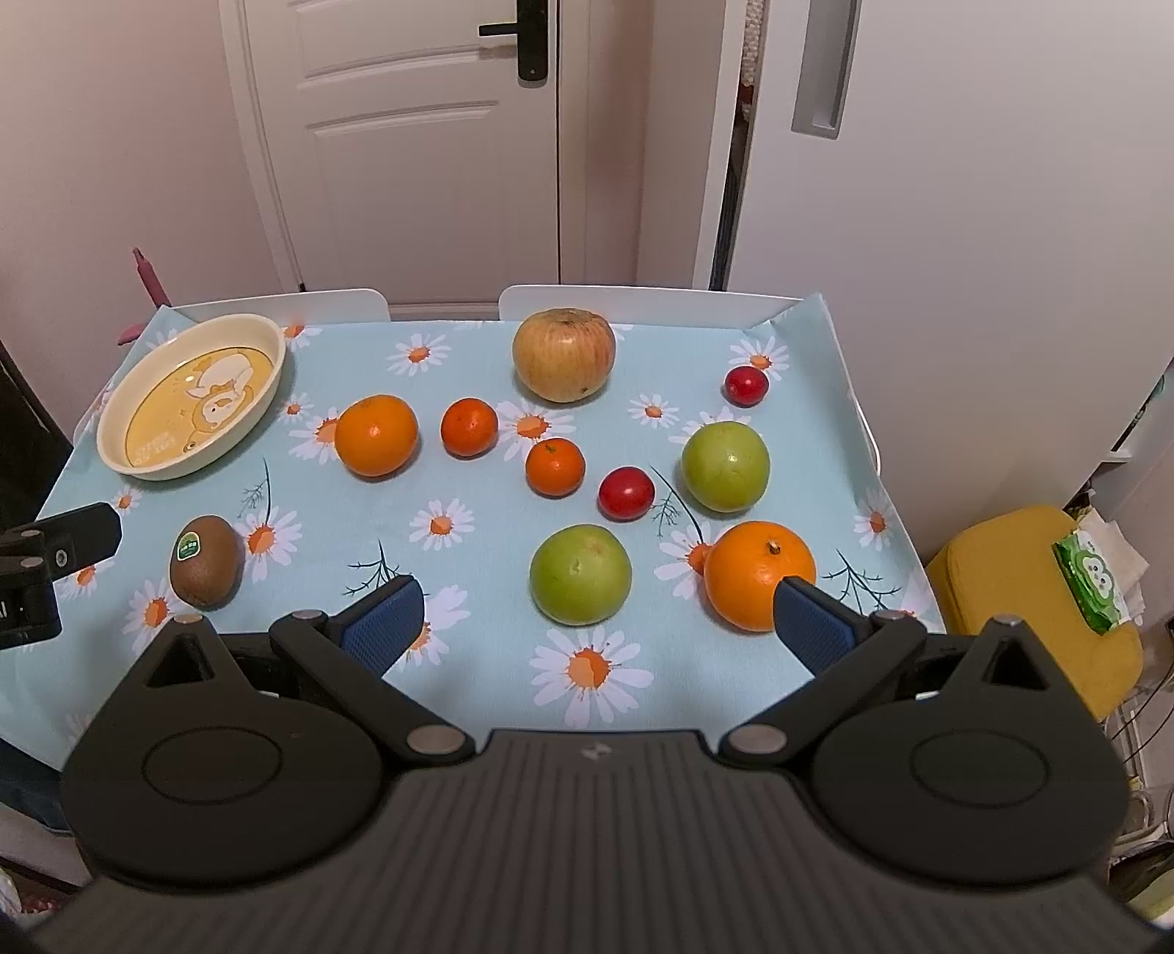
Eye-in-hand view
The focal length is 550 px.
If this photo were printed and then turned round through a full circle, which side would the kiwi at (210, 551) be on, right or left? -> Left
Quick one: tapping the kiwi at (210, 551) to move it farther from the apple at (580, 571). left or right side, as seen in the image? -> Right
